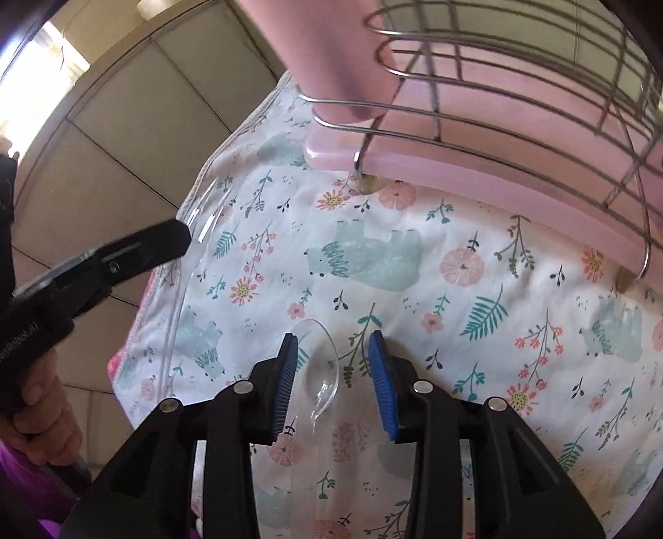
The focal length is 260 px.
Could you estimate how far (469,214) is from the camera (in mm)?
126

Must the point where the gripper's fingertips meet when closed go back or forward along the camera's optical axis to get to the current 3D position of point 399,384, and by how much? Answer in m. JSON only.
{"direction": "back", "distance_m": 0.049}

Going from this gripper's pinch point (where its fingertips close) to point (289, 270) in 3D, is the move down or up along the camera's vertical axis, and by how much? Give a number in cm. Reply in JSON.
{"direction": "up", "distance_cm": 3.8}

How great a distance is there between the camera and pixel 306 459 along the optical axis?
0.372ft

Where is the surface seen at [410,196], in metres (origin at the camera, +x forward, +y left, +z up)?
(0.145, -0.047, 0.047)

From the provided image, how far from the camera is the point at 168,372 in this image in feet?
0.53

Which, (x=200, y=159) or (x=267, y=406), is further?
(x=200, y=159)

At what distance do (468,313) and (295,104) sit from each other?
24.2 cm

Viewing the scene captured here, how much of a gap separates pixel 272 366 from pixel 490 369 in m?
0.10

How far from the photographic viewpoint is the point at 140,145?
536 mm

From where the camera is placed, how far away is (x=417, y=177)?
0.391ft

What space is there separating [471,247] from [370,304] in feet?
0.20

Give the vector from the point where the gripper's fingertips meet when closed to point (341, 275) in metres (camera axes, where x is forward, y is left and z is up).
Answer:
(0.014, -0.004, 0.036)

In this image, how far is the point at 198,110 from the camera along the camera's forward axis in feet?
2.18

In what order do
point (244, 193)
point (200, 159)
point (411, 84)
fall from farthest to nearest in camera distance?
point (200, 159) → point (244, 193) → point (411, 84)

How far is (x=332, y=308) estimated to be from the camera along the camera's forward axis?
0.14m

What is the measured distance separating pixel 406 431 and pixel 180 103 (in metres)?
0.96

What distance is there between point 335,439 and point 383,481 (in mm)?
36

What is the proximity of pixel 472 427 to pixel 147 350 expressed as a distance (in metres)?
0.24

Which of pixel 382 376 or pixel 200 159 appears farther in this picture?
pixel 200 159

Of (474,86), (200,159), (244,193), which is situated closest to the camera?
(474,86)

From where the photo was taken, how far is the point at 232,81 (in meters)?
0.72

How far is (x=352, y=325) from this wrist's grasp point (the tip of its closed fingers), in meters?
0.01

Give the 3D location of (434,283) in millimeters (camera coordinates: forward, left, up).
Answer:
(123, -52, -5)

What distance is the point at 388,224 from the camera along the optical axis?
0.473ft

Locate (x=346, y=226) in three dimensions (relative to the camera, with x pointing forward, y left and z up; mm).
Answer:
(153, -8, 29)
